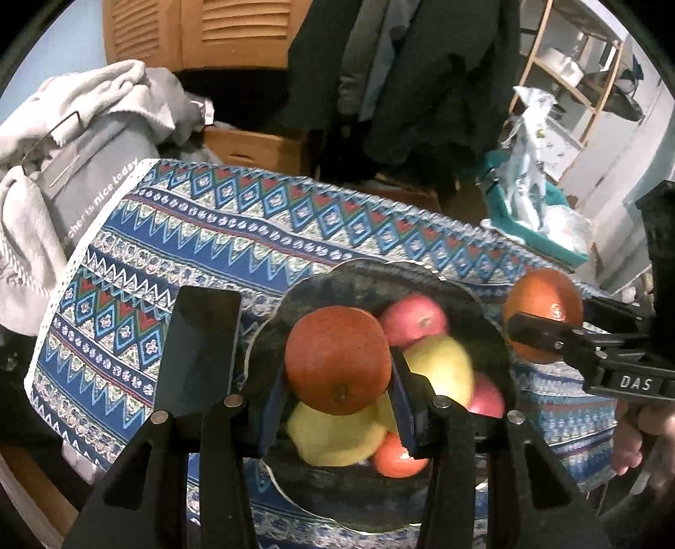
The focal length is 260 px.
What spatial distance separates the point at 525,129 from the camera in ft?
1.08

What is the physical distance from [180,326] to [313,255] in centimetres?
16.3

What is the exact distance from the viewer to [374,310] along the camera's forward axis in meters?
0.27

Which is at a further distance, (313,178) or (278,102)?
(313,178)

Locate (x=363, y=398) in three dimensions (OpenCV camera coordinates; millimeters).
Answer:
(11, 44, 95)

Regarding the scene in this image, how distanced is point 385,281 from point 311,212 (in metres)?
0.12

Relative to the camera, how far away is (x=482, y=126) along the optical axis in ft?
1.35

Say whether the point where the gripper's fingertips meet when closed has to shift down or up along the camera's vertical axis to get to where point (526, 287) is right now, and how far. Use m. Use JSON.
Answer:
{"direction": "up", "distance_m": 0.033}

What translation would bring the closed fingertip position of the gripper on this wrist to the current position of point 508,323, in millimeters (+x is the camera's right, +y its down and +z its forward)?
(108, -11, 4)

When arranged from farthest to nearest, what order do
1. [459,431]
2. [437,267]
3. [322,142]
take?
[322,142] → [437,267] → [459,431]

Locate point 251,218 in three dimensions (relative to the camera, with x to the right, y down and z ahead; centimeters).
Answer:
(-9.8, -7.8, 28.4)

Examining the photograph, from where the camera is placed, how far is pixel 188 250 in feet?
0.85

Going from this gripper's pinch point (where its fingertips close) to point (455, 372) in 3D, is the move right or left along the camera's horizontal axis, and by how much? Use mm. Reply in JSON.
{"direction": "right", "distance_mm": 77}

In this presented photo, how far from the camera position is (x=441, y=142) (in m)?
0.49

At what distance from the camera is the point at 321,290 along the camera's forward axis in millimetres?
268

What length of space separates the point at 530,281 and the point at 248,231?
27.5cm

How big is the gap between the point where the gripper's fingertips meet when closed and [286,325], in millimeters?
91

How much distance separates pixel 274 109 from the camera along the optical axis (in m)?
0.61

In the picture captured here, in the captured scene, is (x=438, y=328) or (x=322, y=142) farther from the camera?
(x=322, y=142)

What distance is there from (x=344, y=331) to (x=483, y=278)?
28.0 centimetres

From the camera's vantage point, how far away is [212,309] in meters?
0.24

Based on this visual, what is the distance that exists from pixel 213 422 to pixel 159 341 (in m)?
0.20

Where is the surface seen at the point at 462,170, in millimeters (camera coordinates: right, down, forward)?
(309, -280, 535)

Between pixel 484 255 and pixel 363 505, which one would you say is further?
pixel 484 255

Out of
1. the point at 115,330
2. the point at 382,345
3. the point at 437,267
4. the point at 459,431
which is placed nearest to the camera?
the point at 459,431

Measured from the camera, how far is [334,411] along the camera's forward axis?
9.8 cm

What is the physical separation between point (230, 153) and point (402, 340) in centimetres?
75.0
